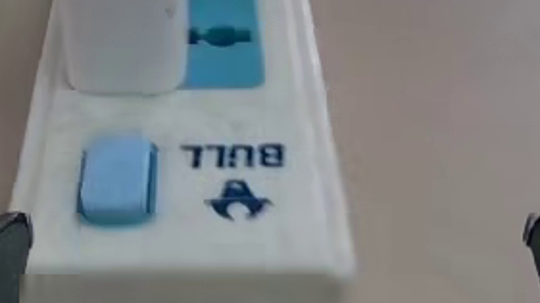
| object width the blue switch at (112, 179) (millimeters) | 13 |
